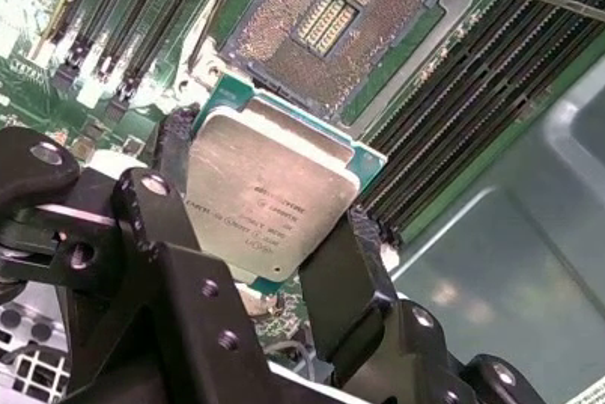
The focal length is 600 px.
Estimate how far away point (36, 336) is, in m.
0.299
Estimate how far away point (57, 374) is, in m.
0.292
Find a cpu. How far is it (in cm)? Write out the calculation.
Position in the image: (271, 187)
Edges: (191, 141), (333, 226)
Apparent size = √((333 - 191)² + (226 - 141)²) = 165 px
Real size ≈ 4.3 cm
Depth = focal length · real size / apparent size = 600 · 4.3 / 165 = 15.6 cm
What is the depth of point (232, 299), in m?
0.089
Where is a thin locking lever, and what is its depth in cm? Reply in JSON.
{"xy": [560, 0], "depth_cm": 15.6}
